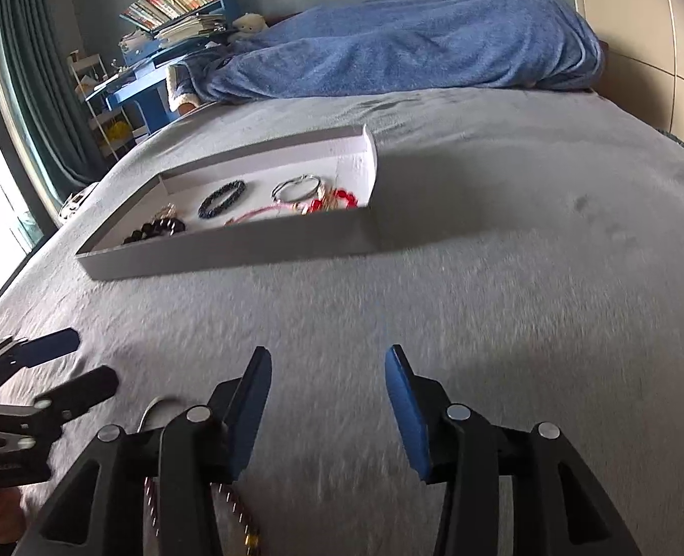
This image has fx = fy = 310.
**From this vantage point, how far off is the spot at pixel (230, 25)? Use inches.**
44.8

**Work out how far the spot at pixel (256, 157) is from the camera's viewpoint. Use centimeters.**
35.0

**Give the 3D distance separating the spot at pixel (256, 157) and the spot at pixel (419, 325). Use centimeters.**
29.5

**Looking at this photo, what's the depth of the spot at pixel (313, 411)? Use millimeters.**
133

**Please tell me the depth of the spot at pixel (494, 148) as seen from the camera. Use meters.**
0.316

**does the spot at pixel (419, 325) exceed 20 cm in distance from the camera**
no

